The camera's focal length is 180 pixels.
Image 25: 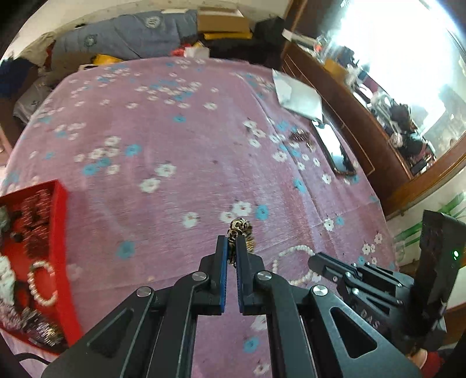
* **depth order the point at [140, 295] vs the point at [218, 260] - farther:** The point at [218, 260].
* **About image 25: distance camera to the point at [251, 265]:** 8.9 cm.
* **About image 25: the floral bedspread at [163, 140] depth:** 26.5 cm.
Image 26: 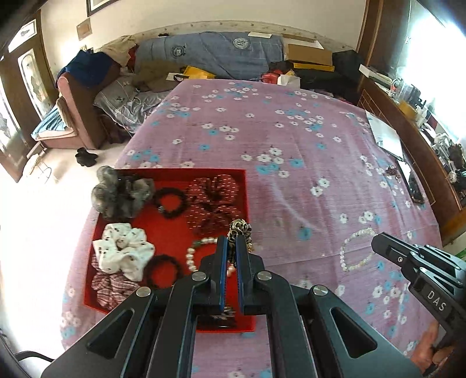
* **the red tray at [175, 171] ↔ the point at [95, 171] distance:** 155.4 cm.
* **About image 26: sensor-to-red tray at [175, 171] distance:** 28.0 cm.
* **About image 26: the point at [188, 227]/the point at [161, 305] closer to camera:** The point at [161, 305].
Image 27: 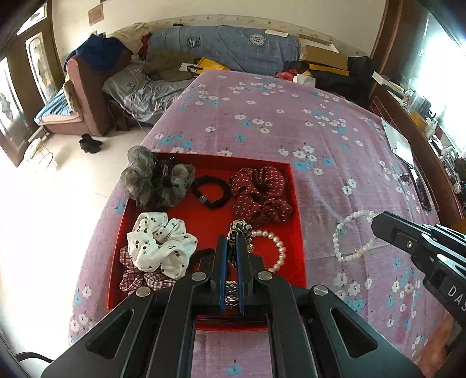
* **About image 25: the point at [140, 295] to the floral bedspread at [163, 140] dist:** 25.3 cm.
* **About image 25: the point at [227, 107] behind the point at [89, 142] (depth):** 11.2 cm.
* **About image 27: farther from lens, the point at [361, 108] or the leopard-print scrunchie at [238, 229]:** The point at [361, 108].
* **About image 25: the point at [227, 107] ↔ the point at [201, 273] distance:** 34.1 cm.
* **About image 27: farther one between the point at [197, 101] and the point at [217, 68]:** The point at [217, 68].
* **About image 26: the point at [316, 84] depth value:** 97.0 cm.
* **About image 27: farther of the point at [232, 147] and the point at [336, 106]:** The point at [336, 106].
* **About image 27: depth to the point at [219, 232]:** 23.6 cm.
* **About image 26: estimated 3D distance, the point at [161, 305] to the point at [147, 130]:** 41.6 cm.
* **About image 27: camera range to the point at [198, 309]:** 6.6 cm.
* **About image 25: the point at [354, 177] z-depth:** 34.1 cm.
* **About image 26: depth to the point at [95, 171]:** 129.2 cm.
